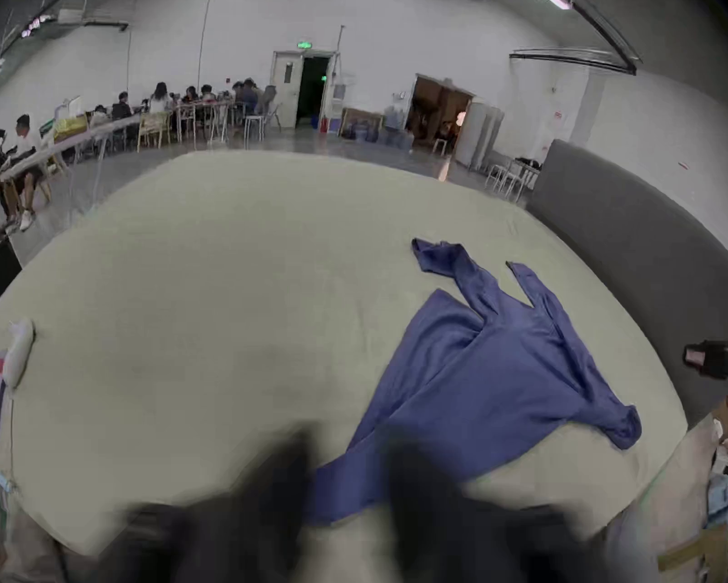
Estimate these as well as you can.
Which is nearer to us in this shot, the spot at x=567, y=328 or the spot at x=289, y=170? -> the spot at x=567, y=328
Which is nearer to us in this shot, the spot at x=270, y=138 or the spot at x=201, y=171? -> the spot at x=201, y=171
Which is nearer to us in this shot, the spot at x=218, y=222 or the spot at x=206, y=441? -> the spot at x=206, y=441
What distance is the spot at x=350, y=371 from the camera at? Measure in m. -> about 0.301 m
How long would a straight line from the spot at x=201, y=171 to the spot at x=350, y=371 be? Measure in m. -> about 0.955 m
